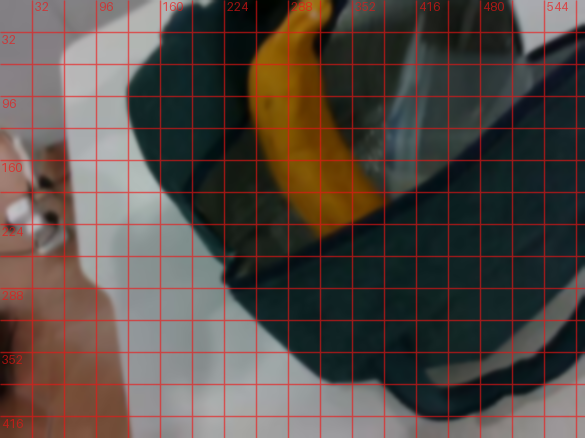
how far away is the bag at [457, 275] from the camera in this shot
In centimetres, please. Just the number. 21.1
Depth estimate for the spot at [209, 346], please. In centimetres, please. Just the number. 39.4
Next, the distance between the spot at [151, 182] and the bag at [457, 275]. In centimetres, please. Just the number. 36.9
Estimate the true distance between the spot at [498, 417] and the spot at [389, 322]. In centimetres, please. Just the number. 13.9
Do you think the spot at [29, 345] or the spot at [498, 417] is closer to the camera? spot at [498, 417]
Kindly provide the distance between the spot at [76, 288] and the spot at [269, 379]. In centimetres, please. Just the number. 120.9
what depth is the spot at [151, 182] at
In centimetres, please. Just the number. 51.7
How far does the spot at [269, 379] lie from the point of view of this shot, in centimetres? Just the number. 36.5
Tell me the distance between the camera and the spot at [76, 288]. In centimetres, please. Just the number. 143.7
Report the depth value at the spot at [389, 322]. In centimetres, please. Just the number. 21.1
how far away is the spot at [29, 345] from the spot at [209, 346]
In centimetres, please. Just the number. 117.0
